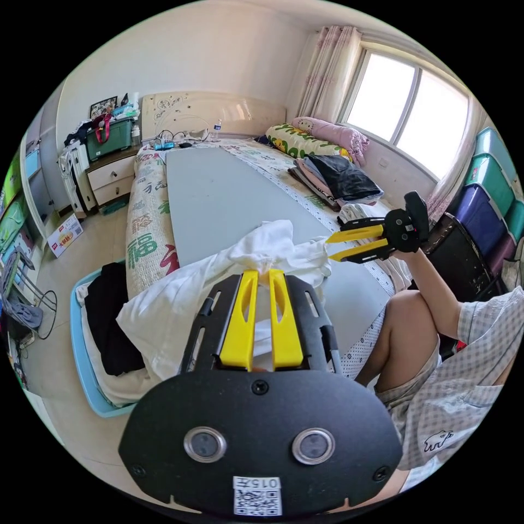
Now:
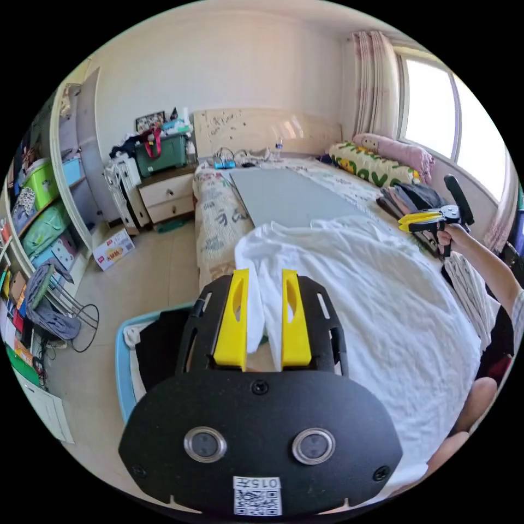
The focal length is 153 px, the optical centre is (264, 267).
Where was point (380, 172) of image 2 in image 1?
[308, 150]
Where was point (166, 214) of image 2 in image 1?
[110, 195]
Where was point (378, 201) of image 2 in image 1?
[289, 170]
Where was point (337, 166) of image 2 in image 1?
[271, 146]
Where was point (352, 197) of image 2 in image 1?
[267, 169]
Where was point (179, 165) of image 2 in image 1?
[124, 148]
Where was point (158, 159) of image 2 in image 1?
[105, 143]
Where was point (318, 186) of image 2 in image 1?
[237, 161]
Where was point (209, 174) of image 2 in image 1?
[148, 155]
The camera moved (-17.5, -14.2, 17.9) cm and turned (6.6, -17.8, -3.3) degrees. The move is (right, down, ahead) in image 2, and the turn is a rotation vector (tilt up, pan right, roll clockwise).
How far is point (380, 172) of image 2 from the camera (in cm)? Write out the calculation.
Match in image 1: (308, 150)
Lens distortion: too large to triangulate
Estimated depth: about 100.7 cm
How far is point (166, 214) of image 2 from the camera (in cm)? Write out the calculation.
Match in image 1: (110, 195)
Lens distortion: too large to triangulate
Estimated depth: about 134.9 cm
